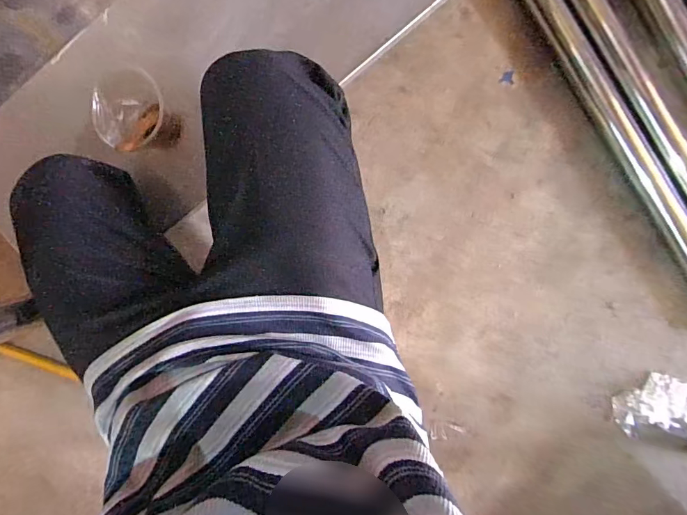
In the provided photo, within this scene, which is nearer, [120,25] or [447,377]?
[120,25]

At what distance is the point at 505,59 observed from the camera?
0.783m

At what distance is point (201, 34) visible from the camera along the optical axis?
61.6 cm

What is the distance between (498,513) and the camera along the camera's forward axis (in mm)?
865

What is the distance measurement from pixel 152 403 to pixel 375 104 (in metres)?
0.609

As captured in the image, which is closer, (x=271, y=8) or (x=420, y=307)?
(x=271, y=8)

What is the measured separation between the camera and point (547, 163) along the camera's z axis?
2.637 feet

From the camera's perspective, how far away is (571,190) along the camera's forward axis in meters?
0.809

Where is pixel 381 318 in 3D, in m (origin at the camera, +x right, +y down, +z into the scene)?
(0.042, 0.070, 0.495)

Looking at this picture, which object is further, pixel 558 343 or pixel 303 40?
pixel 558 343

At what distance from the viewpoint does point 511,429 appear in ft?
2.863

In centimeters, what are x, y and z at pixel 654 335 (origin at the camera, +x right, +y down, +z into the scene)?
(58.1, 14.7, 86.2)

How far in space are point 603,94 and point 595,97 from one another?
1.4cm

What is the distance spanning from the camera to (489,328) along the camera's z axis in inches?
33.38

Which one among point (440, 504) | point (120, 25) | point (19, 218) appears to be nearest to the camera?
point (440, 504)

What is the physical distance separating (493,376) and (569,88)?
0.544m

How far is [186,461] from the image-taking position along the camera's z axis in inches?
15.71

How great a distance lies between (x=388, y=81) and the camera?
76.4cm

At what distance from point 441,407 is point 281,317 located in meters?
0.526

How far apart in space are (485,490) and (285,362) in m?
0.685

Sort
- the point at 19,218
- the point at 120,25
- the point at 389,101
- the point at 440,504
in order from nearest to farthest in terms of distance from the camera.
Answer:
the point at 440,504
the point at 19,218
the point at 120,25
the point at 389,101

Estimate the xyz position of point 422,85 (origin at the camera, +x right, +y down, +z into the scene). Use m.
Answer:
(0.139, -0.307, 0.779)

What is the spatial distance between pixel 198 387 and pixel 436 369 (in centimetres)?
54.3
